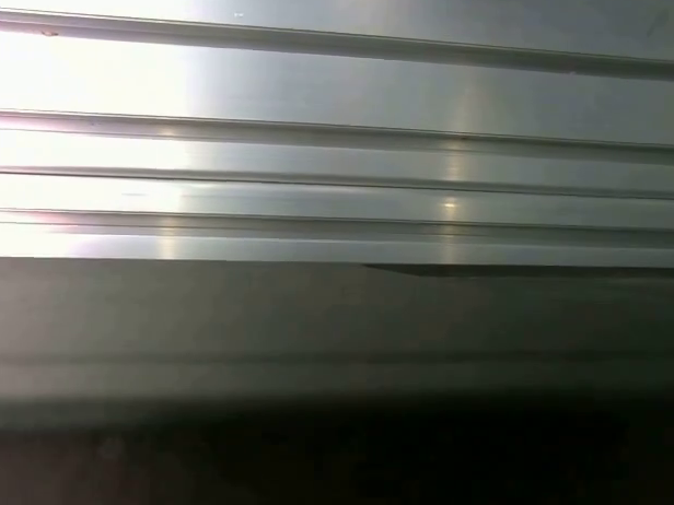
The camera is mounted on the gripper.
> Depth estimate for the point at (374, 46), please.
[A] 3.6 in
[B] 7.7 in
[B]
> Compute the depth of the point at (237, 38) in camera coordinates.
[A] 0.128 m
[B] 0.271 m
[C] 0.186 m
[C]
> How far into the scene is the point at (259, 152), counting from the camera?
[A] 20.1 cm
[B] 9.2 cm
[A]
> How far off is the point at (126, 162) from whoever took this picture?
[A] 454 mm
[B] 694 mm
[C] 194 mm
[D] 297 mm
[C]
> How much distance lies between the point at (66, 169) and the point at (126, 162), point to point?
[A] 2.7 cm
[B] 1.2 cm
[A]
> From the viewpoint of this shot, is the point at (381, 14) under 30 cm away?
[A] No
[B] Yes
[B]
